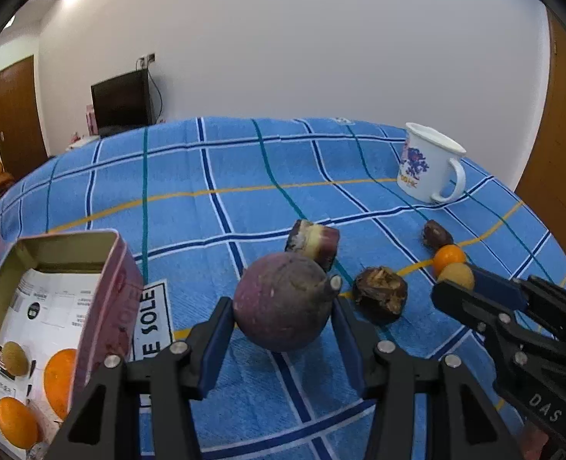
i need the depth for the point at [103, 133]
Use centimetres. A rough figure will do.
About 146 cm from the camera.
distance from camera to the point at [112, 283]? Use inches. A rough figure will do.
Approximately 4 in.
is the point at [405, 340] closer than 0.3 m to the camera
yes
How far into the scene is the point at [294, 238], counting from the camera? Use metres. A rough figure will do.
The camera is 0.17 m from the point at [294, 238].
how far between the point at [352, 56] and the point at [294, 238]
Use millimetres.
My estimate is 1174 mm.
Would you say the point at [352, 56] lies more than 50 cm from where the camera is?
yes
